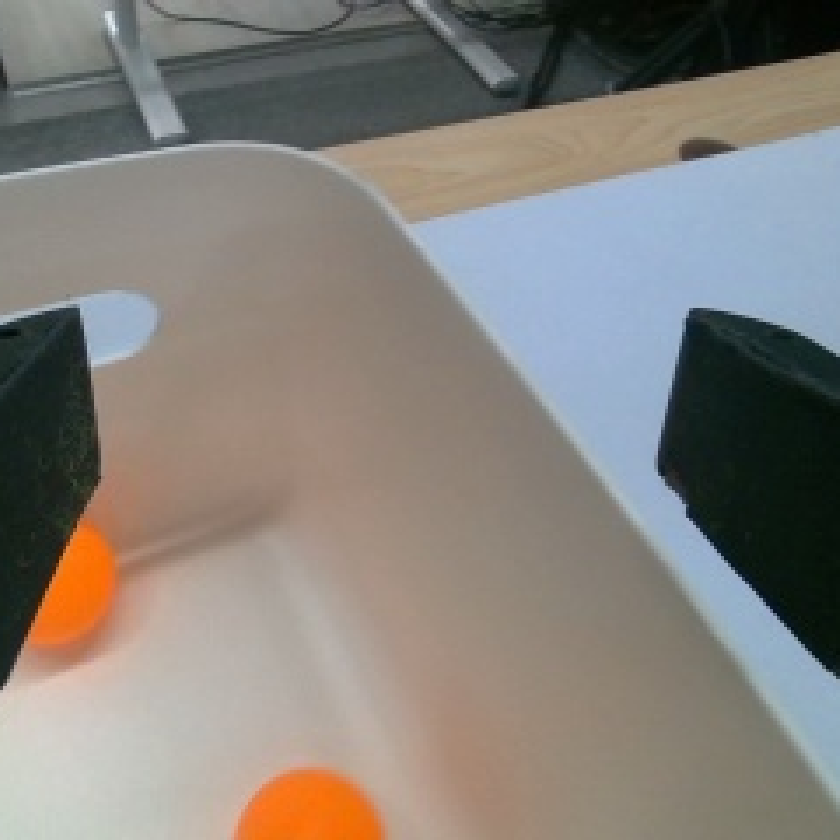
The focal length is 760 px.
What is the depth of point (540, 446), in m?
0.138
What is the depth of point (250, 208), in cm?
18.2
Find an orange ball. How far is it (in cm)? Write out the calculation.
Pixel: (309, 806)
Edges: (250, 803), (369, 803)
Apparent span = 369 - 250 = 119 px
Physical span ~ 3.5 cm
Depth = focal length * physical span / apparent span = 760 * 3.5 / 119 = 22.4 cm
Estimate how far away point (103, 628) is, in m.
0.255
